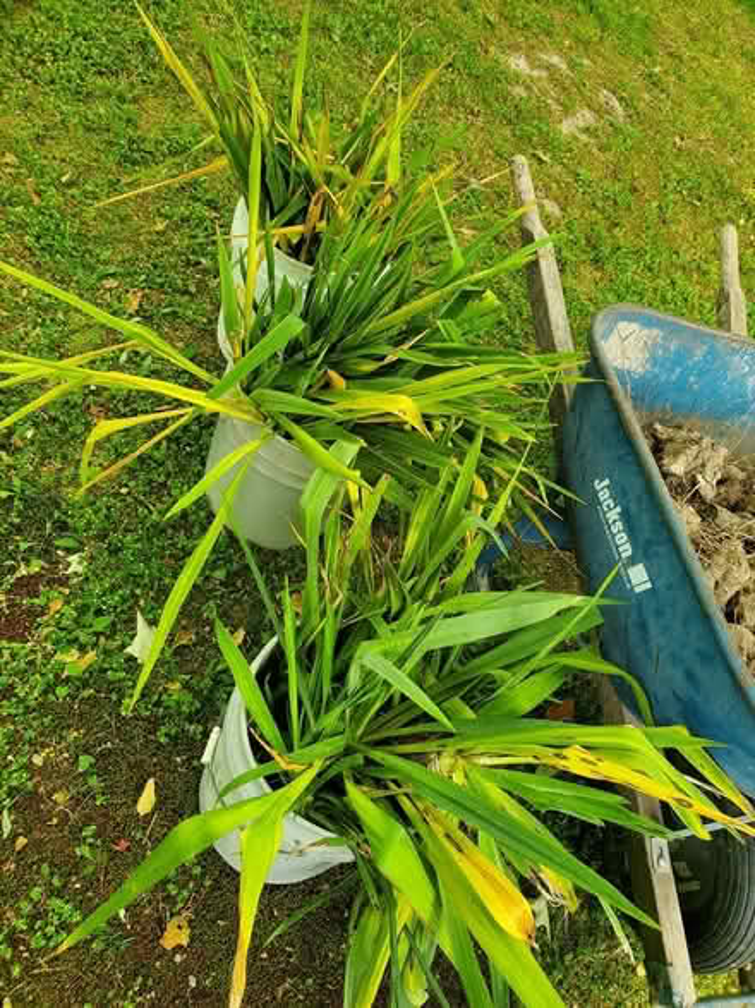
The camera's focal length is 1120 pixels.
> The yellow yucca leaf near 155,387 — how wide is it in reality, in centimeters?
about 2.5 cm
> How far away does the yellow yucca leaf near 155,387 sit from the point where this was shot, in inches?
about 75.1 in
